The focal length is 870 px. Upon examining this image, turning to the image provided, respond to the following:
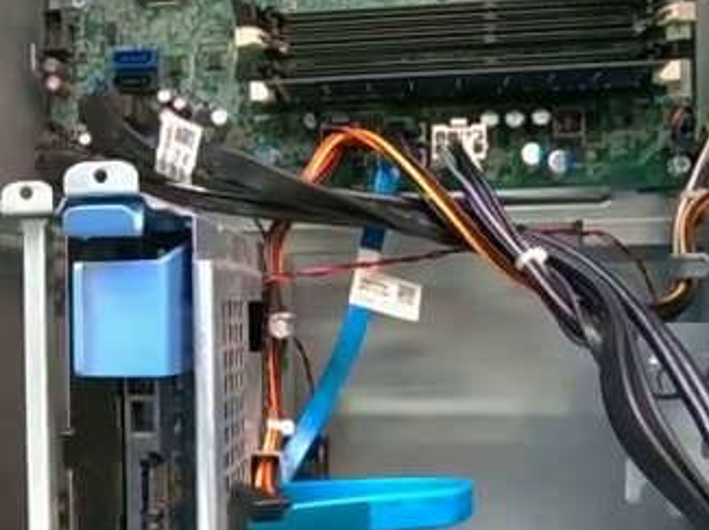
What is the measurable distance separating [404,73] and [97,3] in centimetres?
13.0

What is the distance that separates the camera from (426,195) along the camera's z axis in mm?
277

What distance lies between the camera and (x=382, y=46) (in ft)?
1.062

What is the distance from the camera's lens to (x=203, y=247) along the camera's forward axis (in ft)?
0.685

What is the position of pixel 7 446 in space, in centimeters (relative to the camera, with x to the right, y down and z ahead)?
(-12.6, 6.5, 30.1)

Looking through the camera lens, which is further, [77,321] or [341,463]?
[341,463]

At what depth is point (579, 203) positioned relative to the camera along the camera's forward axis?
1.090 feet

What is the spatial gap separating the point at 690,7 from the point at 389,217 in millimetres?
127

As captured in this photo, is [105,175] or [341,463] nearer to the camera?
[105,175]

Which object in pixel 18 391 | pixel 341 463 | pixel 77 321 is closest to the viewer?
pixel 77 321

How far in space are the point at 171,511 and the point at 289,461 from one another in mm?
76

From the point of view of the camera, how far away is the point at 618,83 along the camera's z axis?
31.4 centimetres

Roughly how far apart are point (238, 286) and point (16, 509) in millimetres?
141

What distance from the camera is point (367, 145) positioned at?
29.7 cm

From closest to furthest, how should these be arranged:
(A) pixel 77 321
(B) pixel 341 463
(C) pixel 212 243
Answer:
(A) pixel 77 321, (C) pixel 212 243, (B) pixel 341 463

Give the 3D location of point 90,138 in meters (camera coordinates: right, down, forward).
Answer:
(-0.100, -0.048, 0.327)

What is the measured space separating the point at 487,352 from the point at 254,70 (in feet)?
0.455

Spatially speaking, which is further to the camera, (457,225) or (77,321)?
(457,225)

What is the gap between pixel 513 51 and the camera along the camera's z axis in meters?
0.324

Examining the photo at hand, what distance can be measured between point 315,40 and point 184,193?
88 millimetres

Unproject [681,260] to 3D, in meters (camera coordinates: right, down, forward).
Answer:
(0.107, -0.001, 0.293)

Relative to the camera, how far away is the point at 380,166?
0.296m

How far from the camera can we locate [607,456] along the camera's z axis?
33.5cm
